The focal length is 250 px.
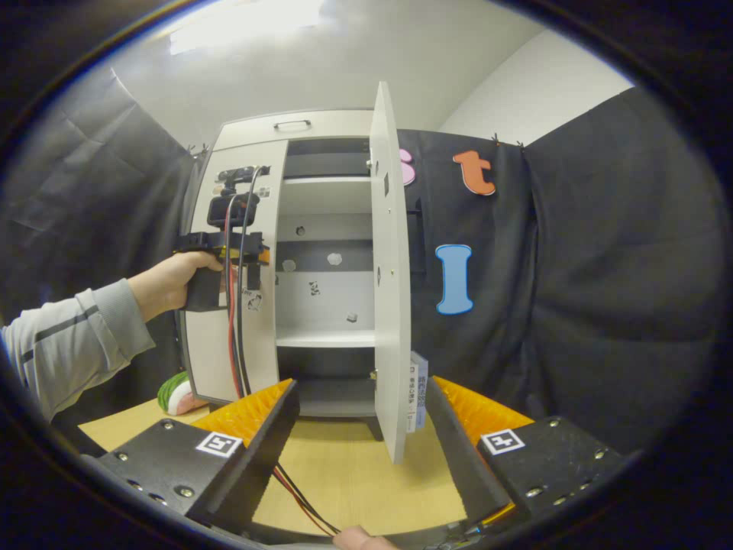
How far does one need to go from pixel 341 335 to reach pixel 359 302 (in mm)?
238

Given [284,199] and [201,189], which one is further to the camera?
[284,199]

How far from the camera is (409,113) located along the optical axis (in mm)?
1965

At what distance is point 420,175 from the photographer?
39.15 inches

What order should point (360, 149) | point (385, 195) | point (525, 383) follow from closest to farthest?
point (385, 195), point (360, 149), point (525, 383)

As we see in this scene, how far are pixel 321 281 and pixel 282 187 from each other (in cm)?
42.2

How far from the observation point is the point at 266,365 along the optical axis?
0.540 m

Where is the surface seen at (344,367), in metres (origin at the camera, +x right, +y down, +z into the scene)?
(-0.080, 0.394, 0.852)

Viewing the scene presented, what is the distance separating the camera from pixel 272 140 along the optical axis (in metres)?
0.591

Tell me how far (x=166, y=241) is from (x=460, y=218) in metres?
1.361

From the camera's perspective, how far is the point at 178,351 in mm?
831

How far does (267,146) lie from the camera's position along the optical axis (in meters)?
0.589

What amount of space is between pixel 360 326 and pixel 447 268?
1.469 feet

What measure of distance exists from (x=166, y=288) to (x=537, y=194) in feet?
4.822

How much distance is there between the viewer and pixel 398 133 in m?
1.010

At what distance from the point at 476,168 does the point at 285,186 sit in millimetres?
948

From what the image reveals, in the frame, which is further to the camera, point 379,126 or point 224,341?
point 224,341

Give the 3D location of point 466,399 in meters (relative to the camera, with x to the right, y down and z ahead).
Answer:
(0.062, 0.086, 0.123)

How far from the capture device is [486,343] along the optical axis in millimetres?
986

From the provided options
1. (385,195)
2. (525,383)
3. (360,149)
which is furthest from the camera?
(525,383)

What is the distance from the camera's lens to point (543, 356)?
87.6 cm

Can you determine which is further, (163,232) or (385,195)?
(163,232)

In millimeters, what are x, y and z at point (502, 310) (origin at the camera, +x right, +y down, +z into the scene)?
(627, 182, 993)
